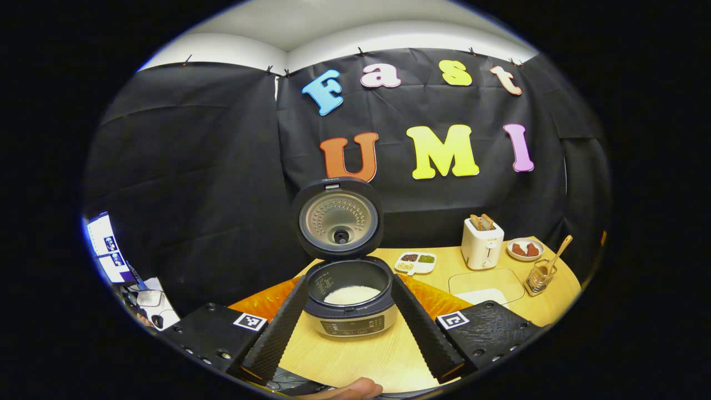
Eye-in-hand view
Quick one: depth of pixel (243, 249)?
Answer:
The depth is 74.4 cm.
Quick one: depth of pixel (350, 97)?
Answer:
The depth is 84.3 cm.
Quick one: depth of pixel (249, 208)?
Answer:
The depth is 79.0 cm.
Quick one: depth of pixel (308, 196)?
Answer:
The depth is 39.1 cm.
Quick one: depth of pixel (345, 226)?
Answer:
The depth is 45.0 cm.
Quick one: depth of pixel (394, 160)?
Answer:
The depth is 84.4 cm.
